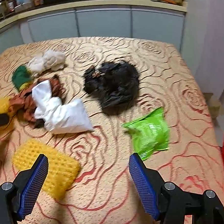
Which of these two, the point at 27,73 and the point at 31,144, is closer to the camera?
the point at 31,144

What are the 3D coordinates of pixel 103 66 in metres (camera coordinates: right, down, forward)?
(-0.010, -0.059, 0.188)

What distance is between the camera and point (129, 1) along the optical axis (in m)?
0.774

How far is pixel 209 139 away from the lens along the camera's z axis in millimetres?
188

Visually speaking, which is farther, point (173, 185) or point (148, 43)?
point (148, 43)

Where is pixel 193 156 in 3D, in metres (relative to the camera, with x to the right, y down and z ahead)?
(0.109, 0.055, 0.171)

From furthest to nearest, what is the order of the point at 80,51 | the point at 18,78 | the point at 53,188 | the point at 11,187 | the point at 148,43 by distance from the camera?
the point at 148,43, the point at 80,51, the point at 18,78, the point at 53,188, the point at 11,187

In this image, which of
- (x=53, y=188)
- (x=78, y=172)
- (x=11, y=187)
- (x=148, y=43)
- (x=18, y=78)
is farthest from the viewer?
(x=148, y=43)

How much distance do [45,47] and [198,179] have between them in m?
0.521

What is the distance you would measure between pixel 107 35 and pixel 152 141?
0.959 m

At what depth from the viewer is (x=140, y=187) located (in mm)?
93

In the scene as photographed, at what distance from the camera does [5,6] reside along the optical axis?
0.797 m

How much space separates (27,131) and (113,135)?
126 mm

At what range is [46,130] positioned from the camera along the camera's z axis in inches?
7.81

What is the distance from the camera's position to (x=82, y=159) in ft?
0.556

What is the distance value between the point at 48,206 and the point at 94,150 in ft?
0.282

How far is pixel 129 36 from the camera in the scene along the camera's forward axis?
0.949 m

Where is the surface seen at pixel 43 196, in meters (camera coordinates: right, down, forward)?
(-0.072, 0.092, 0.134)

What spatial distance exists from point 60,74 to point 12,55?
0.938 feet

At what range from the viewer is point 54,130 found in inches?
6.89

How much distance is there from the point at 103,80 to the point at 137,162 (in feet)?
0.408

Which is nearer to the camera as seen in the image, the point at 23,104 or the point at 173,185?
the point at 173,185

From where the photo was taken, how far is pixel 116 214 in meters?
0.125
